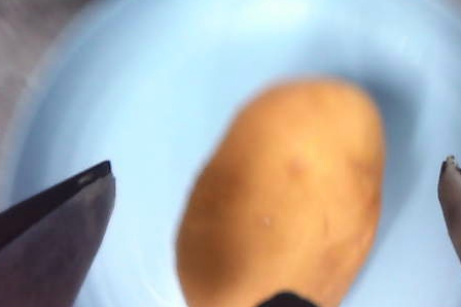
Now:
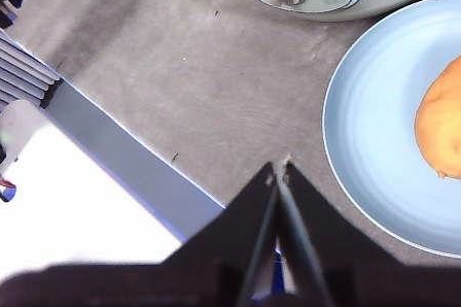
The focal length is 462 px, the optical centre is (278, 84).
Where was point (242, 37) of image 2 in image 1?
out of view
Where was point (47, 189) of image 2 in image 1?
out of view
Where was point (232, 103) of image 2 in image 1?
out of view
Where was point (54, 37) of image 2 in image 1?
out of view
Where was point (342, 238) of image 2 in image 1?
on the gripper
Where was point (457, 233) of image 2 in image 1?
out of view
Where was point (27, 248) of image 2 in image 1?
out of view
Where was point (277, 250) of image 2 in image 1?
on the gripper
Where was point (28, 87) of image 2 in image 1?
out of view
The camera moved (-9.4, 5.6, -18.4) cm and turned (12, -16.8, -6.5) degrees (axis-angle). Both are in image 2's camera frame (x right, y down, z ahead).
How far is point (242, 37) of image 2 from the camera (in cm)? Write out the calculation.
In image 1: out of view, so can't triangulate
Estimated depth ~ 46.7 cm
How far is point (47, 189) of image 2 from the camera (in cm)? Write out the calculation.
In image 1: out of view, so can't triangulate
Estimated depth ~ 48.7 cm
